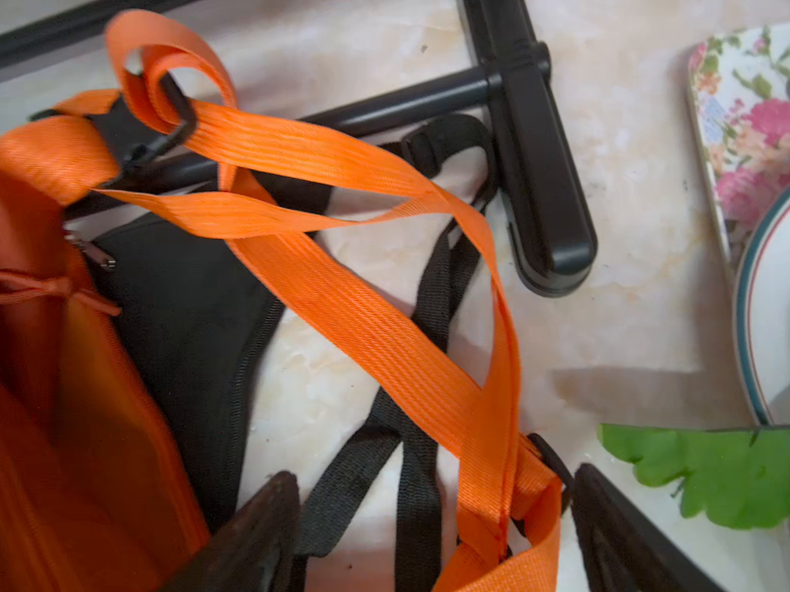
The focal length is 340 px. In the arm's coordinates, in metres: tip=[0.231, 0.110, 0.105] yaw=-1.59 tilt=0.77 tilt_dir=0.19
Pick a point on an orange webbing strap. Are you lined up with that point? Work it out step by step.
Orange webbing strap: pixel (470, 416)
Where the gripper would land, going straight down: (466, 453)
Offset right in the picture: about 0.002 m
Offset up in the picture: about 0.015 m
Picture right, in the arm's axes = (cos(yaw), sin(yaw)) = (cos(-1.59), sin(-1.59)) = (-0.019, -1.000)
Picture up, in the arm's axes = (-sin(yaw), cos(yaw)) = (1.000, -0.019)
Move = offset right * picture right + offset up * picture up = 0.002 * (-0.019, -1.000) + 0.015 * (1.000, -0.019) = (0.015, -0.002) m
Target = tip + move = (0.231, 0.110) + (0.015, -0.002) = (0.246, 0.108) m
Length of the move = sqrt(0.015^2 + (-0.002)^2) = 0.015 m
Lined up (within 0.02 m)? 0.015 < 0.02, so yes
